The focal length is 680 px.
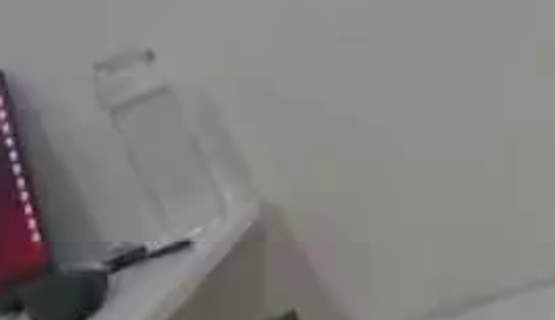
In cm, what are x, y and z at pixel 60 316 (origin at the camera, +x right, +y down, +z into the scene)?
(-18.7, 13.9, 64.4)

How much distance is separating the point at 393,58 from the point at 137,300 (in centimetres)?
35.1

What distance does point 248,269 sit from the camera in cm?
86.1

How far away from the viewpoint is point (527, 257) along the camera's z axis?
738 millimetres

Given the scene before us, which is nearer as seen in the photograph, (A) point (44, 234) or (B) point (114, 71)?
(B) point (114, 71)

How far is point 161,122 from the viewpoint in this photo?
2.428ft

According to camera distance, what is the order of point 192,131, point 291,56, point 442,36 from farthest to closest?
point 192,131 → point 291,56 → point 442,36

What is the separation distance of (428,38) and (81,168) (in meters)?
0.460

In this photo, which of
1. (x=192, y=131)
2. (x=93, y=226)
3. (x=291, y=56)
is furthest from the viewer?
(x=93, y=226)

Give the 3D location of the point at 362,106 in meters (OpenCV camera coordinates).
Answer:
(0.096, -0.059, 0.751)

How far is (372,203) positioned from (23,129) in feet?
1.453

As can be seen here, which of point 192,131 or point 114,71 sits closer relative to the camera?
point 114,71

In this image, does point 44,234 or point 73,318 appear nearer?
point 73,318

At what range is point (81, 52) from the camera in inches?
33.34

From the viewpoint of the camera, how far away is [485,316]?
0.736m

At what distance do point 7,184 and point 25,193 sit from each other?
0.026 m

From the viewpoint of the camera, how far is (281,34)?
758 millimetres

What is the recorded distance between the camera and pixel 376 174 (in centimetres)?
77.0

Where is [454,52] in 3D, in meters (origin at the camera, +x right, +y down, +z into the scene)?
(0.188, -0.114, 0.701)

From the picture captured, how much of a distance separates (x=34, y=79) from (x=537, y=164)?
0.602 metres

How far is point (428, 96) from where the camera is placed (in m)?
0.724

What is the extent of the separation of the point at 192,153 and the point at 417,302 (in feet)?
1.026

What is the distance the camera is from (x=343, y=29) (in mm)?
734
